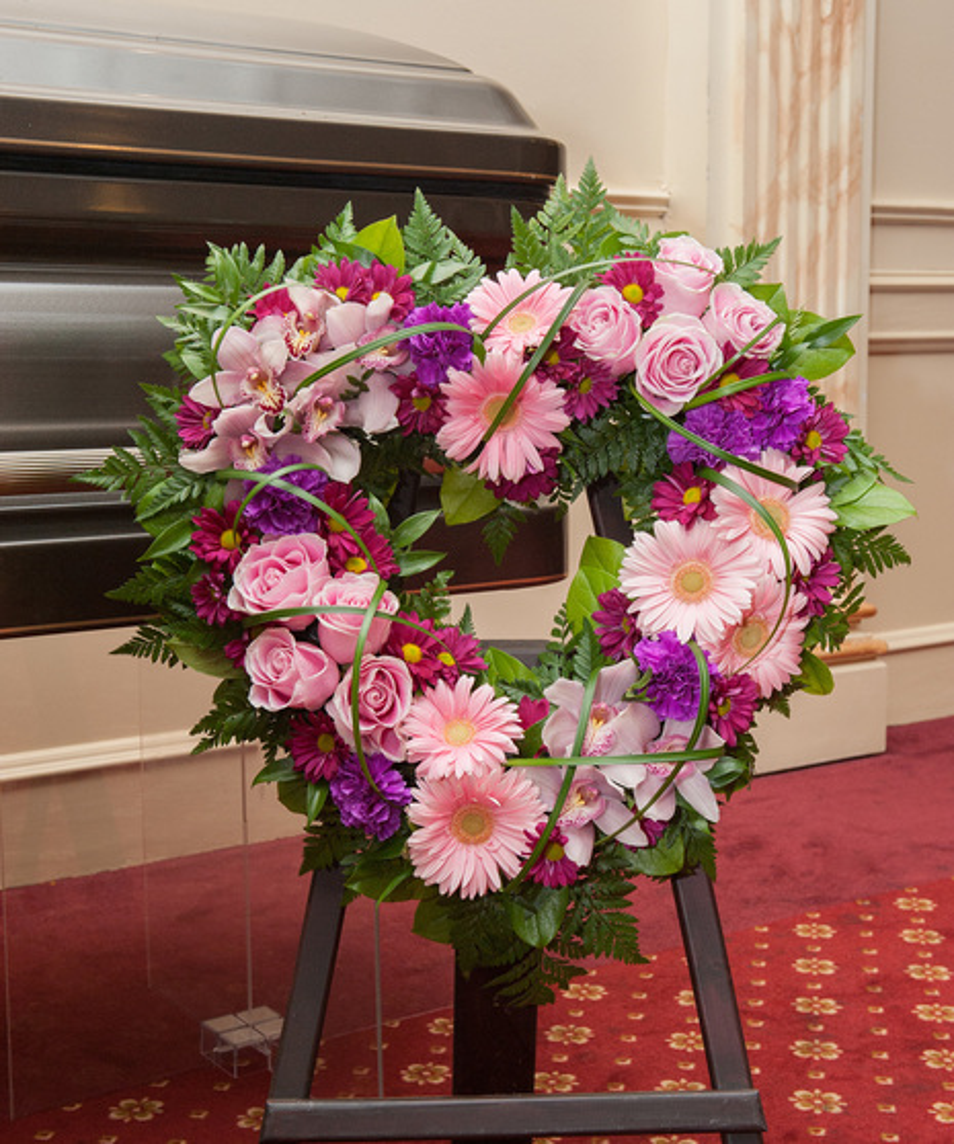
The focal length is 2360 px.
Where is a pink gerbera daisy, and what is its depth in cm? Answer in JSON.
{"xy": [688, 579], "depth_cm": 176.8}
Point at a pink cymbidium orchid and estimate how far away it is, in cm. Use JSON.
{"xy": [251, 374], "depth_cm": 176.6}
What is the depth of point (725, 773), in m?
1.78
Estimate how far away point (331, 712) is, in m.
1.72
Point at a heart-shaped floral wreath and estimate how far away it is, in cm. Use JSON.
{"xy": [499, 450], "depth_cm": 180.6}
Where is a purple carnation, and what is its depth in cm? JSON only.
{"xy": [370, 798], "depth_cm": 172.4}
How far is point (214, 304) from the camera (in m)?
1.82
